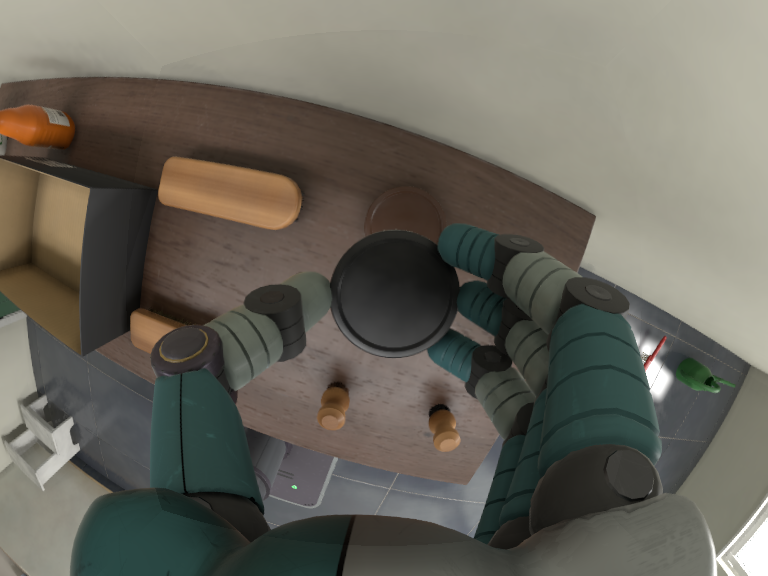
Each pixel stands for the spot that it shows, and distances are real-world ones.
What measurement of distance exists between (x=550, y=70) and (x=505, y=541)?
0.189 metres

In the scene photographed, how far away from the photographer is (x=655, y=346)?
49.84 inches

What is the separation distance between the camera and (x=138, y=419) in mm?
1358

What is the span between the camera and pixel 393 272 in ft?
0.641

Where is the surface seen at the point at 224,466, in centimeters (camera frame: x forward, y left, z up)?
(8.0, 4.7, -5.3)

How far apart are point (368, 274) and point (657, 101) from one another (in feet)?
0.603

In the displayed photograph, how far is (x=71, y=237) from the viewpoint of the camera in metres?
0.335

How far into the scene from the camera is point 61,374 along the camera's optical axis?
131.8cm

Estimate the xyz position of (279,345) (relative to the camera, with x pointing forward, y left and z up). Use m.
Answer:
(0.154, 0.051, -0.028)

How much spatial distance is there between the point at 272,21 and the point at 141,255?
12.98 inches

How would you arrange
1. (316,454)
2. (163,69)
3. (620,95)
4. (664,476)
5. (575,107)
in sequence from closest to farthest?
(620,95), (575,107), (163,69), (316,454), (664,476)

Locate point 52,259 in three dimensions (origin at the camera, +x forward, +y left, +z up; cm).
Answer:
(34.1, 54.6, 4.7)

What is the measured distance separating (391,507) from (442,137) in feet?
5.690

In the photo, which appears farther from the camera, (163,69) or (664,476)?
(664,476)

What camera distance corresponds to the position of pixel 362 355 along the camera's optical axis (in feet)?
1.227

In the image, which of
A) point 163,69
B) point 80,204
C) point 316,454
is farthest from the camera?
point 316,454

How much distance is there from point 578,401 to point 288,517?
1.996 m

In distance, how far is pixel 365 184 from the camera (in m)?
0.332

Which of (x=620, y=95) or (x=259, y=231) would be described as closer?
(x=620, y=95)

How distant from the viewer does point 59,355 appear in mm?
1288

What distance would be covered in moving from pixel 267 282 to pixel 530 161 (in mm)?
304

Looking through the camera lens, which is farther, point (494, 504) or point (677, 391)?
point (677, 391)

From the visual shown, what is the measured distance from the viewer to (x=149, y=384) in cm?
130.4
